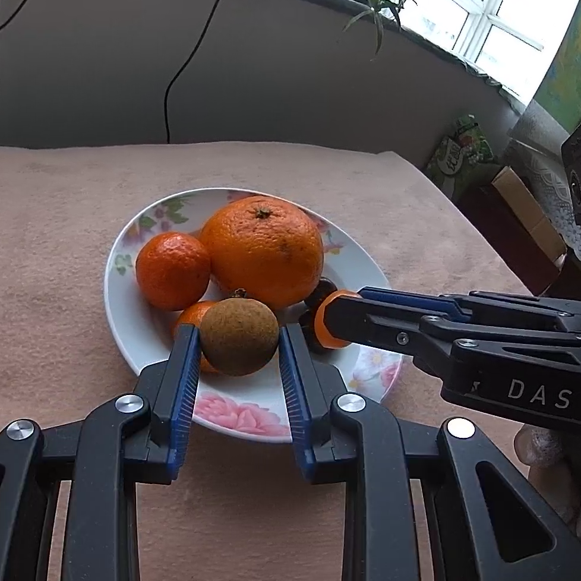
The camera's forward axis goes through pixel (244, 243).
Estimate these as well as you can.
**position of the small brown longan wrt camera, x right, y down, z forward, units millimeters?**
(0, 29, 108)

